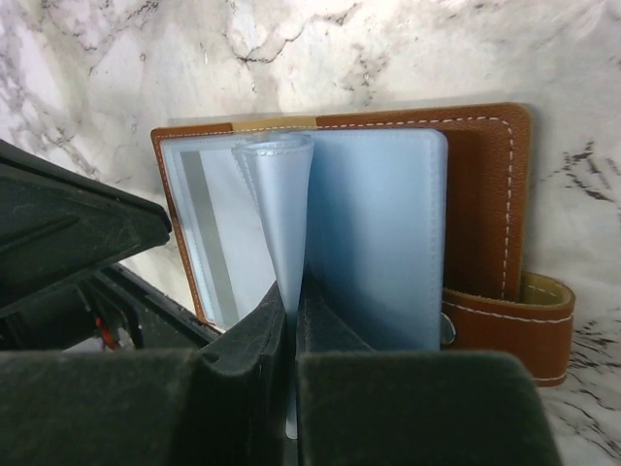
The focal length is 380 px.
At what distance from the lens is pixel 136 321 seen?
33.0 cm

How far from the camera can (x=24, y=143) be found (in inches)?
14.98

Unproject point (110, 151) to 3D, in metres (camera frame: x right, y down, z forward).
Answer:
(-0.131, -0.053, 0.243)

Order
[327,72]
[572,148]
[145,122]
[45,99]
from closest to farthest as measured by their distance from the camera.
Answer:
1. [572,148]
2. [327,72]
3. [145,122]
4. [45,99]

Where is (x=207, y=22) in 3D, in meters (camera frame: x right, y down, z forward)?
(-0.040, -0.080, 0.142)

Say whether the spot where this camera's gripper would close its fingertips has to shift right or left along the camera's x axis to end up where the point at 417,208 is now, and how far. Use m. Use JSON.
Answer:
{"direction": "right", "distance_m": 0.030}

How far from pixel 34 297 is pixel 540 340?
0.178 meters

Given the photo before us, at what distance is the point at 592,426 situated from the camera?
0.321 feet

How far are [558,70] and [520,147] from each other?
0.054ft

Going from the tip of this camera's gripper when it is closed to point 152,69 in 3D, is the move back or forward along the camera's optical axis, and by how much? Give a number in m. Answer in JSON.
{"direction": "forward", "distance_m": 0.029}

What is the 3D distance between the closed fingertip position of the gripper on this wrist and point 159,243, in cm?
6.8

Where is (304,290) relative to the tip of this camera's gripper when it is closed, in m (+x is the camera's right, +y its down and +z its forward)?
(0.003, -0.002, -0.029)

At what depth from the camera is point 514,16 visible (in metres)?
0.079

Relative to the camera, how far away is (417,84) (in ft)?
0.321

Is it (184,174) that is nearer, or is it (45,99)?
(184,174)

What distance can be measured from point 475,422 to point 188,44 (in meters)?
0.167

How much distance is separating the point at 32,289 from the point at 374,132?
14.9 cm

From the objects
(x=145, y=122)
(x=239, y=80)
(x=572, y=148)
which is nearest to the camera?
(x=572, y=148)

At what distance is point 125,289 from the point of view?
33.2 cm

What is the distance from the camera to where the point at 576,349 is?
9.4 cm

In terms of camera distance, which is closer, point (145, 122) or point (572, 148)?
point (572, 148)

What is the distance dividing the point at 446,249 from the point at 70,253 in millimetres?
148

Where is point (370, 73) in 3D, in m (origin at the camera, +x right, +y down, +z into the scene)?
(0.016, -0.045, 0.106)

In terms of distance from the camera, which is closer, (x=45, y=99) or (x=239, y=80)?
(x=239, y=80)

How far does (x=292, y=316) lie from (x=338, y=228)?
0.088 feet

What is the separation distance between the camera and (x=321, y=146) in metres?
0.100

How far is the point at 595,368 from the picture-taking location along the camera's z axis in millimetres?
92
